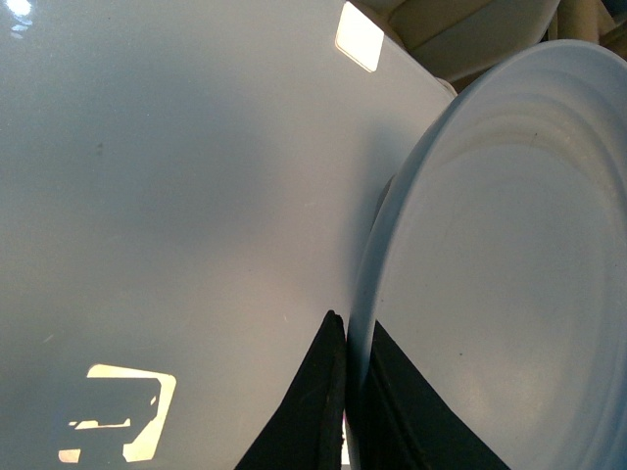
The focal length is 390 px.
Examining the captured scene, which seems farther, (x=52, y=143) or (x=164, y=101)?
(x=164, y=101)

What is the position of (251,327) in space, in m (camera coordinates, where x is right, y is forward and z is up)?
(-0.066, 0.416, -0.093)

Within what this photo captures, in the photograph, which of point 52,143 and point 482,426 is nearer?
point 482,426

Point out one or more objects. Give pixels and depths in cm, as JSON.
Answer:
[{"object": "pale blue-grey plate", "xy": [509, 274], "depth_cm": 14.5}]

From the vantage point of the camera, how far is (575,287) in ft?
0.548

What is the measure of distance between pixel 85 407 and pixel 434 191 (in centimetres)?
33.7

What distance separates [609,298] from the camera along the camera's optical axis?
0.584ft

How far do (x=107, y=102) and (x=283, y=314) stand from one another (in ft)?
0.906

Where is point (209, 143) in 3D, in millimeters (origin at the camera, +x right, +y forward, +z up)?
(-110, 414, 103)

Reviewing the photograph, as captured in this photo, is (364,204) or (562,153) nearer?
(562,153)

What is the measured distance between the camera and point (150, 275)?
362 millimetres

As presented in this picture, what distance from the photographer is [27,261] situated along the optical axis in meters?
0.308

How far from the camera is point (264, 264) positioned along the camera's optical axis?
0.434 m

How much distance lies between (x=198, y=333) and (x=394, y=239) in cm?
33.5

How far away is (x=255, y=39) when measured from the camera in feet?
1.526

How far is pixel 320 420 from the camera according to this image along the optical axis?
0.212ft

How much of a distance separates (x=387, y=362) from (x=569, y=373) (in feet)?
0.446

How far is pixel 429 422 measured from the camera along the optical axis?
6.5 cm
